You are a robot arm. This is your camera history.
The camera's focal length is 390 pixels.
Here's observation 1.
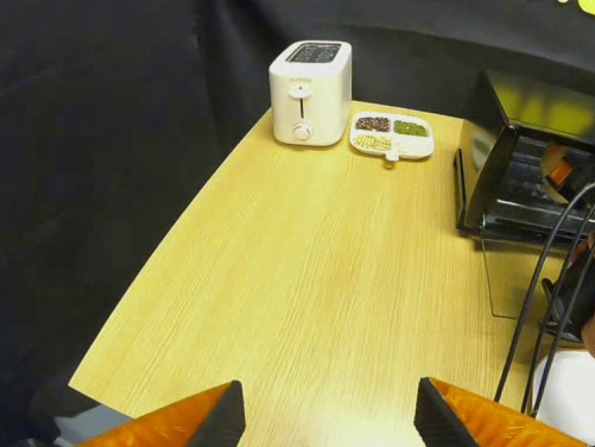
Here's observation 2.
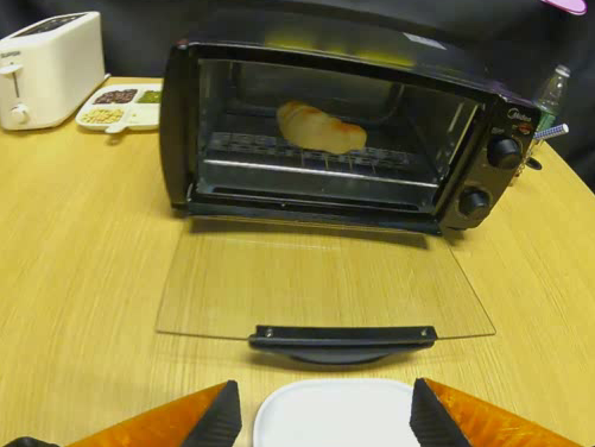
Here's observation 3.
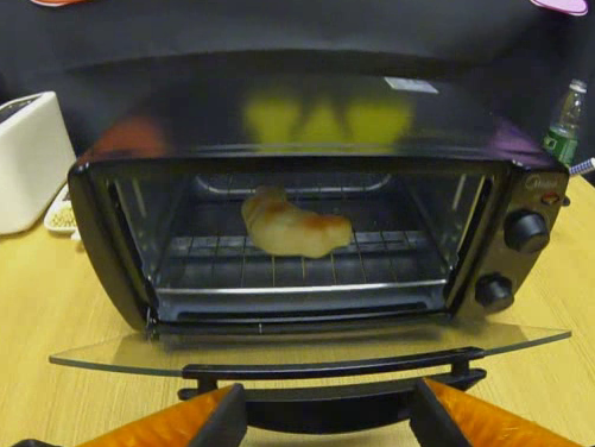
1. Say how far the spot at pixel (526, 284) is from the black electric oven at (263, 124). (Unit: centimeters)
33.9
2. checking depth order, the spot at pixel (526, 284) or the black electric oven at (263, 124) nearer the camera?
black electric oven at (263, 124)
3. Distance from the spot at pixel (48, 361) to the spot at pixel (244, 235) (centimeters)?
24.6
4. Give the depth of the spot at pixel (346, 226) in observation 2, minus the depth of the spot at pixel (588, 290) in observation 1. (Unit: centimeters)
15.5
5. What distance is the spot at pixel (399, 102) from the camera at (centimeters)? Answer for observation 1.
87.4
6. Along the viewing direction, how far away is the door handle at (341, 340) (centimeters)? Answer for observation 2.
24.4
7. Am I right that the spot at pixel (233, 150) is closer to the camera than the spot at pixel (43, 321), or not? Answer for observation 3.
Yes.
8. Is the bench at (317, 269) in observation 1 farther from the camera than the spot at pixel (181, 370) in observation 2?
Yes.
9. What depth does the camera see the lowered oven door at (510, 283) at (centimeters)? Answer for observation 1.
42.5
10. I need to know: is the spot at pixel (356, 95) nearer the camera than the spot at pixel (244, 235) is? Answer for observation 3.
Yes.
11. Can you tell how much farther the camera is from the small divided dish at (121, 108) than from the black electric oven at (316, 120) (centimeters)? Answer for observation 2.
14.1
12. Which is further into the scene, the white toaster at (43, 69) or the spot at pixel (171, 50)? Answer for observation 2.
white toaster at (43, 69)
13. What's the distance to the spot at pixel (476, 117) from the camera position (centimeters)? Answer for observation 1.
51.4
